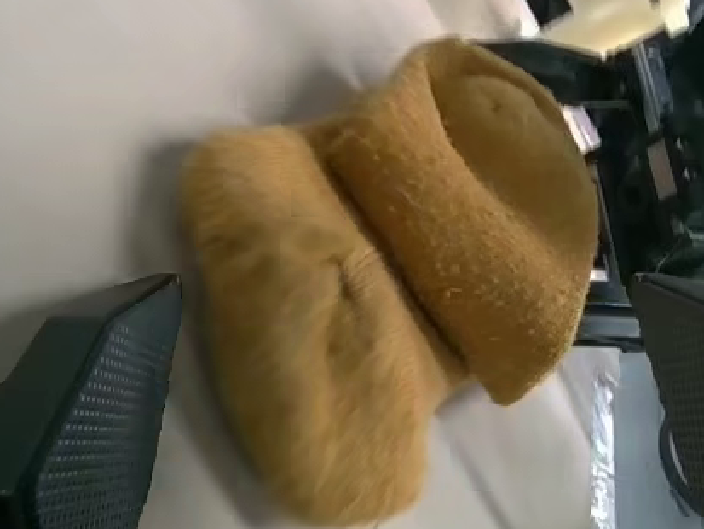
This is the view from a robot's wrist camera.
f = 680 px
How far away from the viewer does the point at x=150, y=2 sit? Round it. 0.13 m
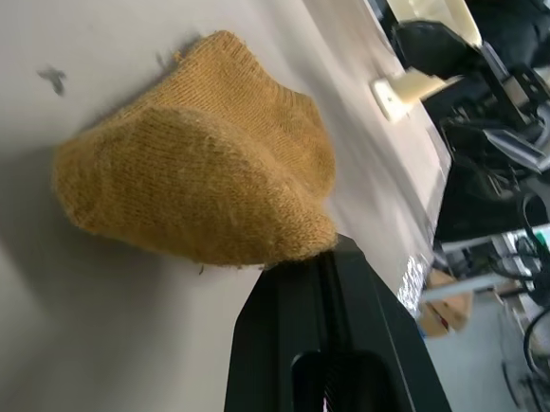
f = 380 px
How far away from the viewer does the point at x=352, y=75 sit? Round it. 0.35 m
